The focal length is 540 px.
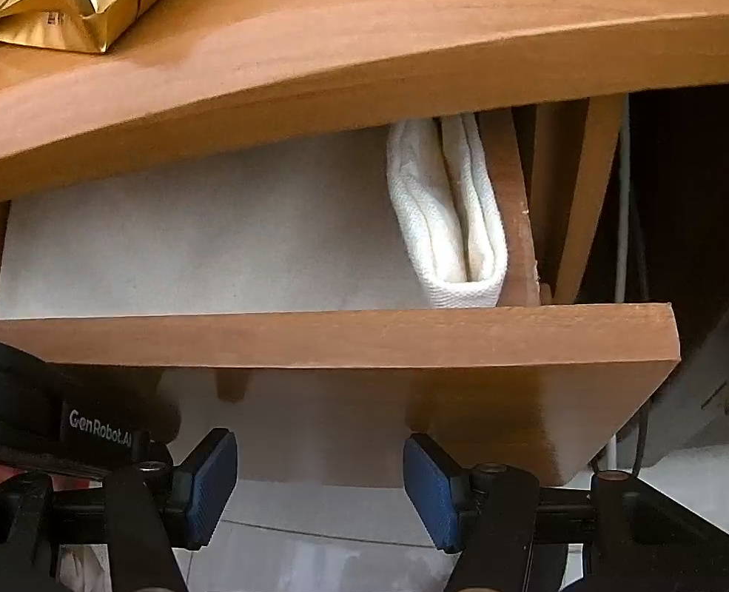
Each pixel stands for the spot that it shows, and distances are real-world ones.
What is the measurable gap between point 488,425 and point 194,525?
0.224ft

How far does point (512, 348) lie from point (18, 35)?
20.9 cm

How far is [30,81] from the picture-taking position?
6.37 inches

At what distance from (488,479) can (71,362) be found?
0.307 ft

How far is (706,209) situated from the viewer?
0.663 feet

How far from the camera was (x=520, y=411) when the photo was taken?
0.377ft

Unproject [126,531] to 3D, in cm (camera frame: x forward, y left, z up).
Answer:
(6.7, 3.3, -3.3)

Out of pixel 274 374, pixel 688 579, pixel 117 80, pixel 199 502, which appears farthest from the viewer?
pixel 117 80

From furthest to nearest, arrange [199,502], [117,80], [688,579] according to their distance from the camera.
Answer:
[117,80], [199,502], [688,579]

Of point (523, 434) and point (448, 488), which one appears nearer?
point (448, 488)

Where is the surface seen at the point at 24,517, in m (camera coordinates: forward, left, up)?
(0.066, 0.050, -0.033)

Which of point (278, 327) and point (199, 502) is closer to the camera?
point (199, 502)

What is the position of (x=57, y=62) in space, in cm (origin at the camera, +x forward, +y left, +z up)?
(16.2, 10.7, 8.4)

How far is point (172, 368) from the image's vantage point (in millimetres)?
111

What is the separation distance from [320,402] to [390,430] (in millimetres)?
20

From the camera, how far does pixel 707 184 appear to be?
0.19 meters

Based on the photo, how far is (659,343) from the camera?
9.7 cm

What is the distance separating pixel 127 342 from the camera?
11.5cm

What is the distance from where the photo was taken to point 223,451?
4.18 inches

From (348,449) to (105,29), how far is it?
14.5cm

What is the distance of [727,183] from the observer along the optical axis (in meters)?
0.18
